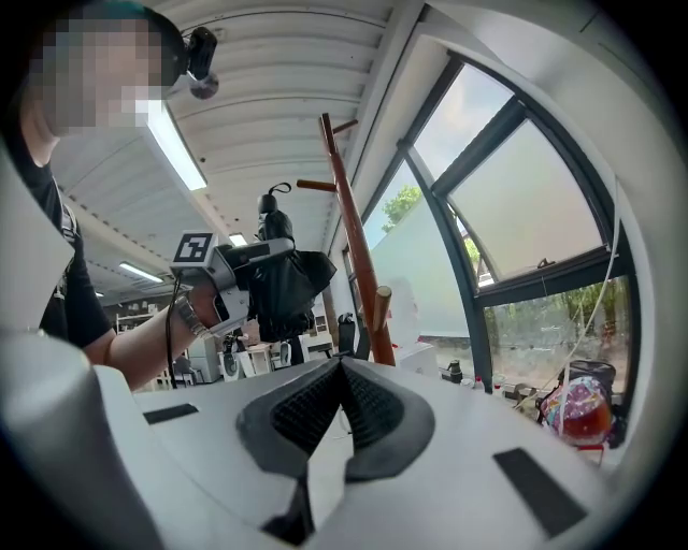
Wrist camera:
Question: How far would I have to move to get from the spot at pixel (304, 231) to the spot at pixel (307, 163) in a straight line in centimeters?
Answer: around 154cm

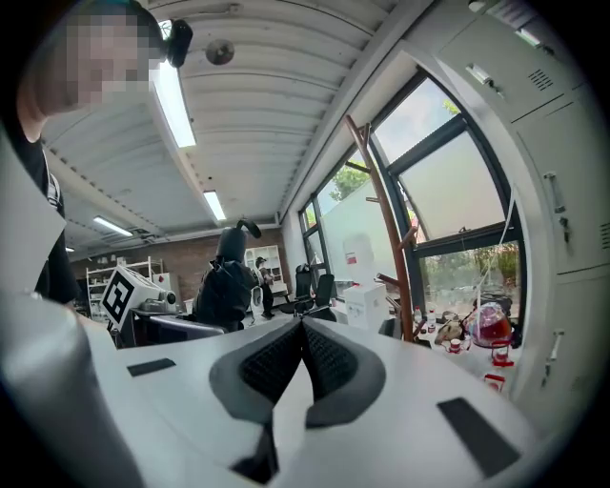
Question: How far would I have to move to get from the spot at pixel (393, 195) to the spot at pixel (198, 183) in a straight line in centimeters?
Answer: around 284cm

